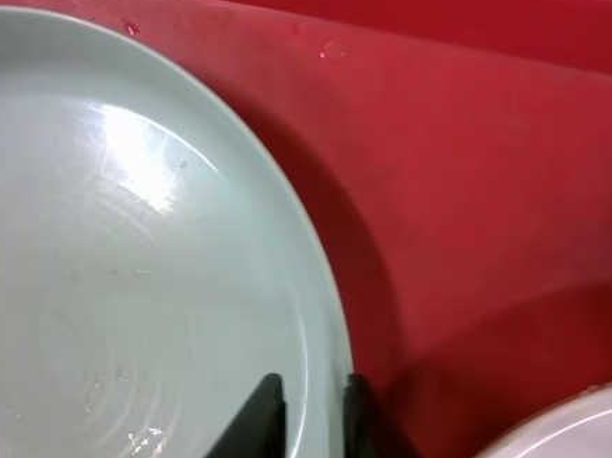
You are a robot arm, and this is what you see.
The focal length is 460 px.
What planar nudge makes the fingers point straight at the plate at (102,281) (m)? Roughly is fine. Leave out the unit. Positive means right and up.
-0.06, 0.00
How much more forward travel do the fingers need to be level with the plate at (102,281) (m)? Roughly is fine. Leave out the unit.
0.04
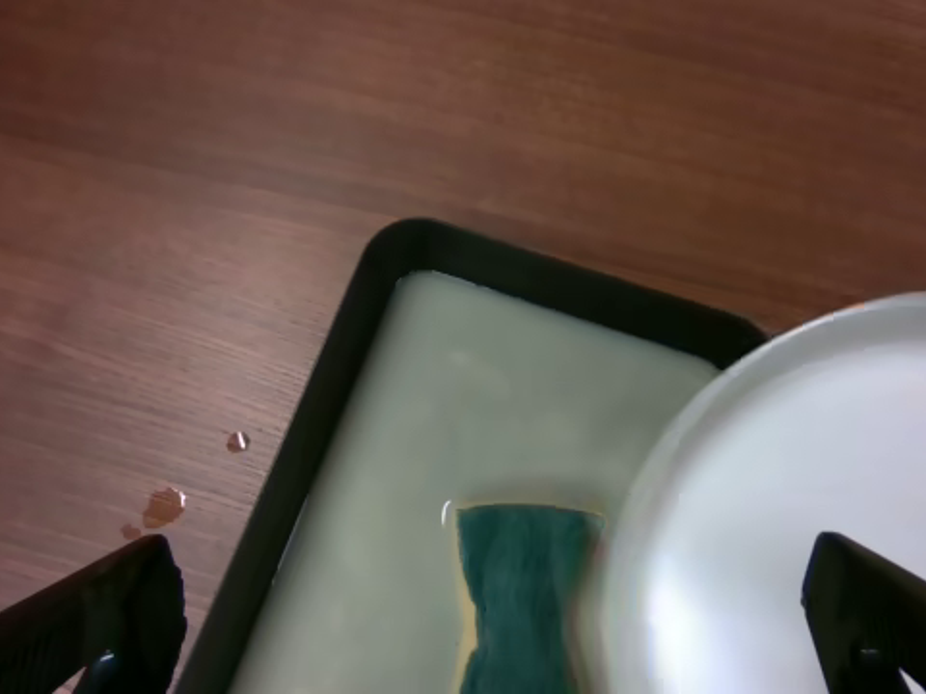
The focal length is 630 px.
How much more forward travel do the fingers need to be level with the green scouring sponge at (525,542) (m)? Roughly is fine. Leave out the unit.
0.12
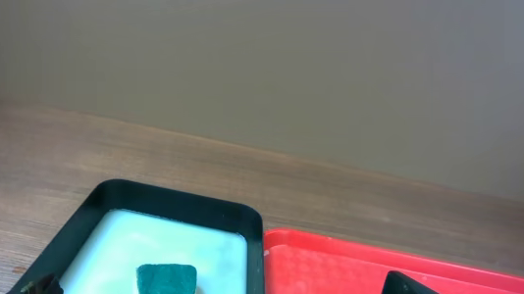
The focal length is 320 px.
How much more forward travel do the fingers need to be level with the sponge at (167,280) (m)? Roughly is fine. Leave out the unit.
0.13
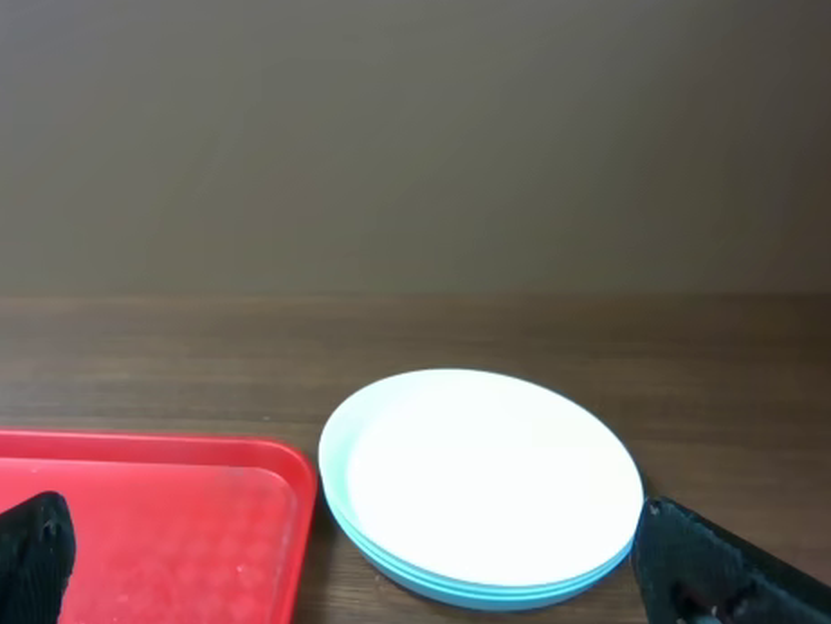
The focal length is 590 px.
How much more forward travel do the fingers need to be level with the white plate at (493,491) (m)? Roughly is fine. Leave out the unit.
0.20
